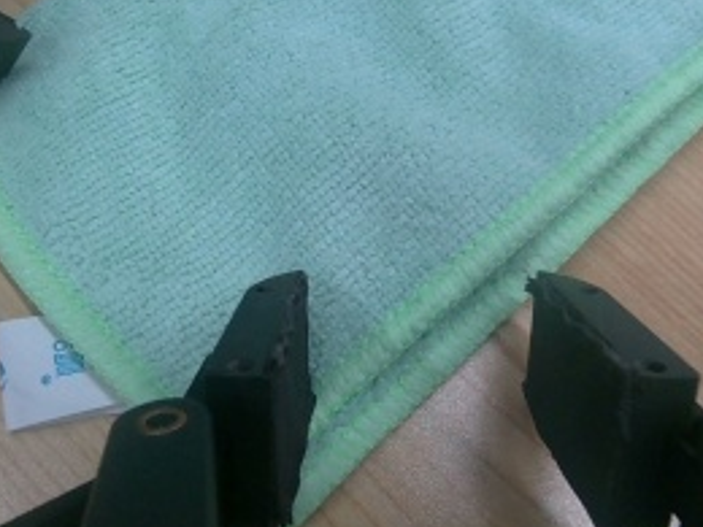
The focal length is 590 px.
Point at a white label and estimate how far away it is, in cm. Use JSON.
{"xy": [41, 371], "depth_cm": 11.2}
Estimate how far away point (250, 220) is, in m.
0.105
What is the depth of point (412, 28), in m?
0.137
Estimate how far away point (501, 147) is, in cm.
12.7
